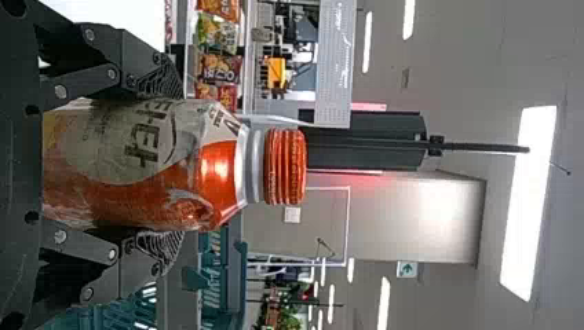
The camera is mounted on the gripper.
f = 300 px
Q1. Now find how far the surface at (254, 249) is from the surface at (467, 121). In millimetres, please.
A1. 2220 mm

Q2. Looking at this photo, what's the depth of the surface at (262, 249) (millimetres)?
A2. 2438 mm

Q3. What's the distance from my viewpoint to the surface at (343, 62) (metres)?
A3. 1.580 m

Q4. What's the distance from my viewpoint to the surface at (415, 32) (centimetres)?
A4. 402.7 cm

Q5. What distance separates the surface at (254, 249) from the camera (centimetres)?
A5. 243.8 cm

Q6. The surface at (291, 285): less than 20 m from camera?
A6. yep

